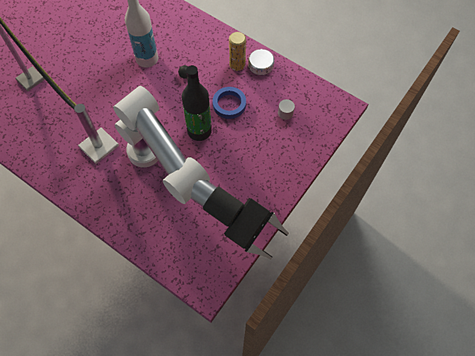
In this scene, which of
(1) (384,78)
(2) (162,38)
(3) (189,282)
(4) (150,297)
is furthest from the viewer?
(1) (384,78)

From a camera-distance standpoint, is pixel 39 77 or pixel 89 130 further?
pixel 39 77

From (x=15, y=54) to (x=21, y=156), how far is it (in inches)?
12.20

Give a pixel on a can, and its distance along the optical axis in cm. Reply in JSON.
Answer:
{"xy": [237, 51], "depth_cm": 156.7}

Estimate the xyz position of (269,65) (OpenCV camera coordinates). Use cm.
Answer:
(10.2, -36.5, 162.6)

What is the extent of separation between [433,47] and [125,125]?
198.6cm

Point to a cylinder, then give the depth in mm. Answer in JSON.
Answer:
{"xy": [286, 109], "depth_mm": 1547}

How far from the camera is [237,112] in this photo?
5.123ft

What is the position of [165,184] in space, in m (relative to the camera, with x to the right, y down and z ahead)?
(-0.171, 0.015, 1.198)

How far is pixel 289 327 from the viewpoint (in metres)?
2.06

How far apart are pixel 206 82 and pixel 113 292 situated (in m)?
1.02

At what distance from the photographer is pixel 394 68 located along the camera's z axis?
8.612 feet

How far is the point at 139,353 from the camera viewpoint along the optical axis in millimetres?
2009

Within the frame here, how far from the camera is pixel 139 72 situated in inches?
65.18

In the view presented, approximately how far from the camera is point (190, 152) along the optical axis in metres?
1.53

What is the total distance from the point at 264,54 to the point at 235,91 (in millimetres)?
169

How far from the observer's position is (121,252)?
4.561 feet

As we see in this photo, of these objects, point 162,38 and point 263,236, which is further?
point 162,38

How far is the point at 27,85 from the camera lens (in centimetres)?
161.3
